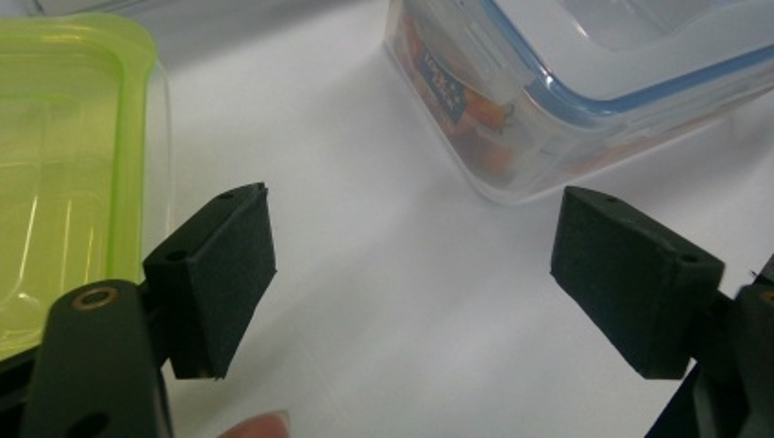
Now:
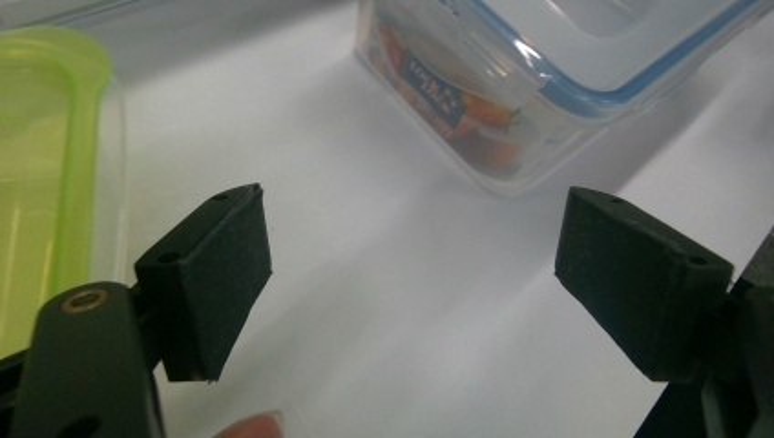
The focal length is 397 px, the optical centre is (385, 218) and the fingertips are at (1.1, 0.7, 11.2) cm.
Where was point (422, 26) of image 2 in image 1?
[434, 15]
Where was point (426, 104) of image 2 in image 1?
[434, 99]
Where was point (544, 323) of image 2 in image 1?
[544, 329]
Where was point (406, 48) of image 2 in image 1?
[422, 39]
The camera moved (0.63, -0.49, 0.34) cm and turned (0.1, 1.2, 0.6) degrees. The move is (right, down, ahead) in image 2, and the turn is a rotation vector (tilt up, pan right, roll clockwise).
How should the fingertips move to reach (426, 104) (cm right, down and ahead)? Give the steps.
Same point in image 1: (434, 99)
Lens distortion: small, but the parallax is too slight for a reliable depth
Estimated depth ≈ 17.7 cm
Right of the camera = (x - centre x) * depth / focal length = (426 - 385) * 17.7 / 397 = 1.8 cm
Down from the camera = (y - centre y) * depth / focal length = (104 - 218) * 17.7 / 397 = -5.1 cm
Offset = (right, down, depth) - fingertips = (1.8, -5.1, 17.7) - (1.1, 0.7, 11.2) = (0.7, -5.8, 6.5) cm
Between the fingers? no
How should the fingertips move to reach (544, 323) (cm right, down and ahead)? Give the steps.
Same point in image 1: (544, 329)
Lens distortion: small
Corrected for the turn = (544, 329) rotated by (-0.1, -1.2, -0.6) degrees = (536, 327)
Parallax in x = 536 - 544 = -8 px, too small to triangulate
Estimated depth ≈ 15.3 cm
Right of the camera = (x - centre x) * depth / focal length = (544 - 385) * 15.3 / 397 = 6.1 cm
Down from the camera = (y - centre y) * depth / focal length = (323 - 218) * 15.3 / 397 = 4.0 cm
Offset = (right, down, depth) - fingertips = (6.1, 4.0, 15.3) - (1.1, 0.7, 11.2) = (5.0, 3.3, 4.1) cm
Between the fingers? no
